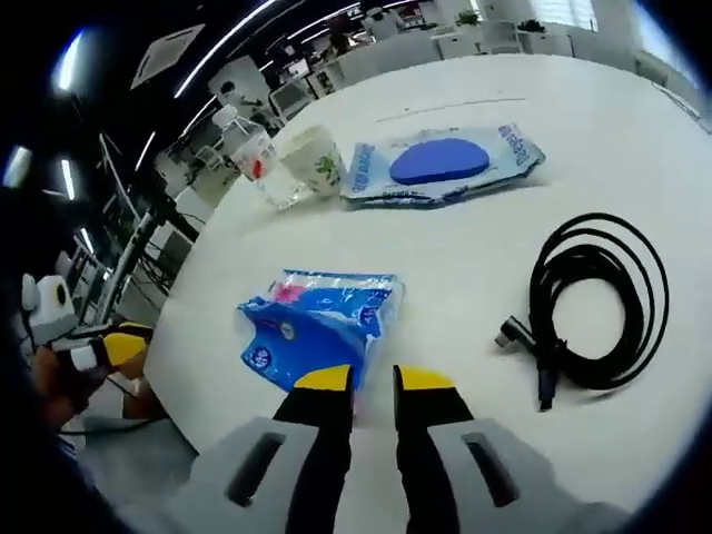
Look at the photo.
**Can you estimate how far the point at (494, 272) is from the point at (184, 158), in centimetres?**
551.7 cm

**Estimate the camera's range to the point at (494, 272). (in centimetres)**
15.0 cm

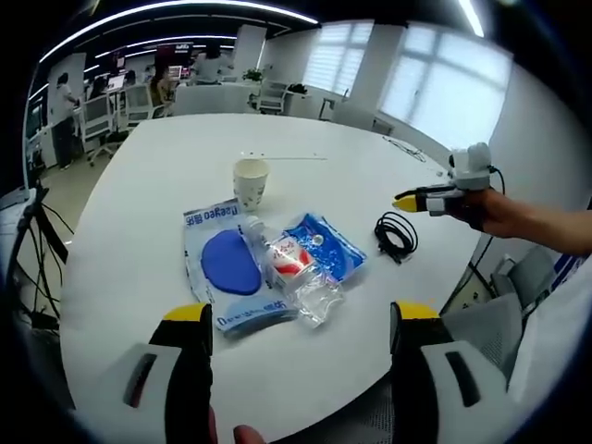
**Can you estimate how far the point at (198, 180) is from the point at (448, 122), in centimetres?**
275.0 cm

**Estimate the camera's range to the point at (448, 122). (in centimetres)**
173.3 cm

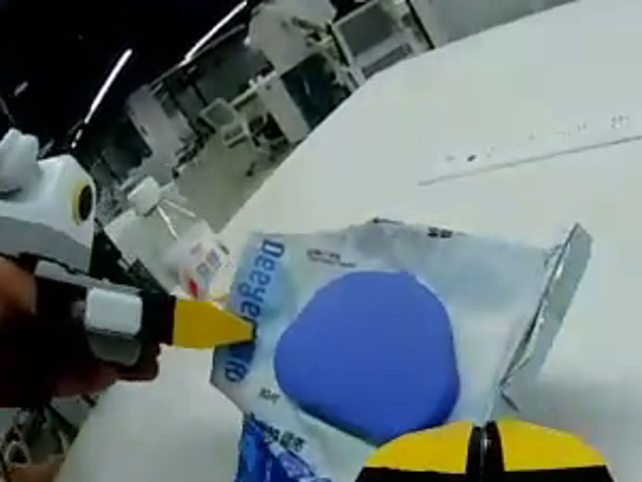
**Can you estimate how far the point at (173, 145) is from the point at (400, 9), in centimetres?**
345.1 cm

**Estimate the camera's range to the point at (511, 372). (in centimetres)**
13.2 cm

